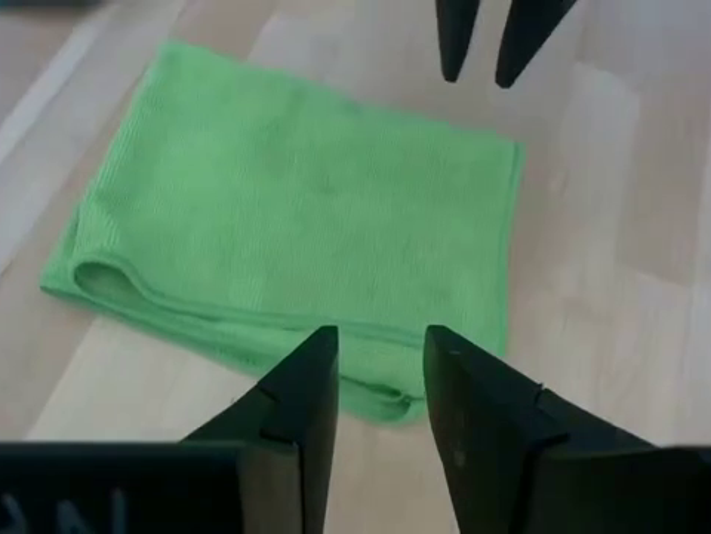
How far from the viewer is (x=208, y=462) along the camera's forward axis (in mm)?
35

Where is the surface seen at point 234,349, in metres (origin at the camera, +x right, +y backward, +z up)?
(-0.055, -0.216, -0.037)

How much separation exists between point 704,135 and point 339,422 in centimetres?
29.7

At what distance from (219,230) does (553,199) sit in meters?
0.186

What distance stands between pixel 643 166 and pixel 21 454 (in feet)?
1.113

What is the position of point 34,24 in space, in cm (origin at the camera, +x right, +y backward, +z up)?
(-18.1, -26.2, 13.7)

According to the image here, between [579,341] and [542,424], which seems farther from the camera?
[579,341]

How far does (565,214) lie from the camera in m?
0.275

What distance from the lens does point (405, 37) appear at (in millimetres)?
304

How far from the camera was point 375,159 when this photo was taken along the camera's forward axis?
26.7 cm

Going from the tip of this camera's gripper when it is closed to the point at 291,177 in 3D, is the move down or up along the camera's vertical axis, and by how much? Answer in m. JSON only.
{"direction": "up", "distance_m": 0.068}

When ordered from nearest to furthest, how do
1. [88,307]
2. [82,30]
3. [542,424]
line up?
[542,424] → [88,307] → [82,30]

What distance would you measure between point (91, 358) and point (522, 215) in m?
0.229

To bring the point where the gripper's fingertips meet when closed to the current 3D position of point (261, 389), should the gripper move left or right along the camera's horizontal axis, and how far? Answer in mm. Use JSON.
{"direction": "left", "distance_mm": 20}

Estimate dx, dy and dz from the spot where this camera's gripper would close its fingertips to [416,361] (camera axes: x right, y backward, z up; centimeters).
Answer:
(2.4, -11.9, -2.4)

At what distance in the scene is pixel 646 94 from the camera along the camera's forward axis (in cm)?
32.2

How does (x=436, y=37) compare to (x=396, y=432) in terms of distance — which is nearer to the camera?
(x=396, y=432)

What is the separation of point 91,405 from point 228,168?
130mm

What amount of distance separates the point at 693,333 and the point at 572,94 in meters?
0.159

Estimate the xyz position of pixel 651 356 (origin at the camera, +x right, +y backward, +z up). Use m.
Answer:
(0.152, -0.252, -0.046)

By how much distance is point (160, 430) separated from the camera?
0.200 m

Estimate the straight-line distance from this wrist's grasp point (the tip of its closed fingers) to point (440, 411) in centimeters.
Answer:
2.2

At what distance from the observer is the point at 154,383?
20.6cm

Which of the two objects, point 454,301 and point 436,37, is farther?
point 436,37

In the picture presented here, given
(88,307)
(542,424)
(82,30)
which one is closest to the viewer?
(542,424)

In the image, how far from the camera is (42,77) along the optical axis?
0.251 metres

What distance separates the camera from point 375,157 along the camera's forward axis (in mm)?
267
